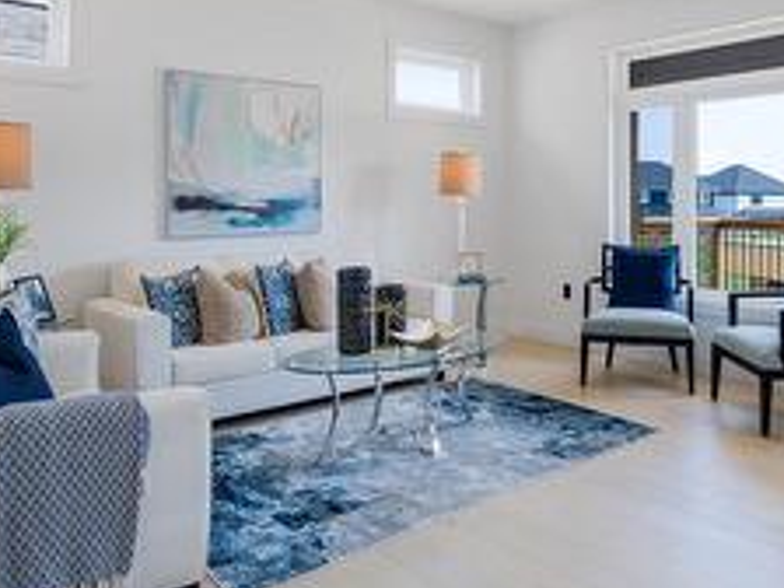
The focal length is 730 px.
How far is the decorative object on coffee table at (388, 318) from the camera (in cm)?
336.3
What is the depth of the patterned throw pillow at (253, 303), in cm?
401.4
